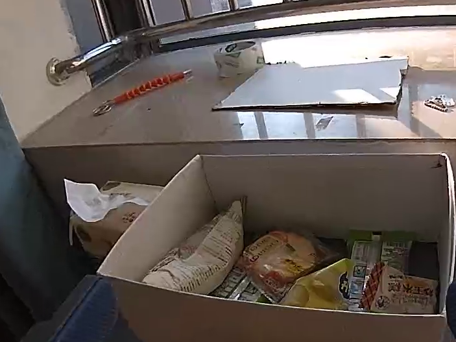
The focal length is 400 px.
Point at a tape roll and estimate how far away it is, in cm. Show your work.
Position in the image: (242, 56)
Edges: (216, 62), (262, 53)
Span in the image = √((262 − 216)² + (62 − 53)²) = 47 px
Physical span ≈ 9.1 cm
Distance = focal length × physical span / span in the image = 400 × 9.1 / 47 = 77.4 cm
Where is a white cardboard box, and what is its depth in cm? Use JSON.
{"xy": [322, 195], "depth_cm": 44.4}
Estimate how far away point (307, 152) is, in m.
0.461
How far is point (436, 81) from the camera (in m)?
0.546
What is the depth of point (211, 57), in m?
0.914
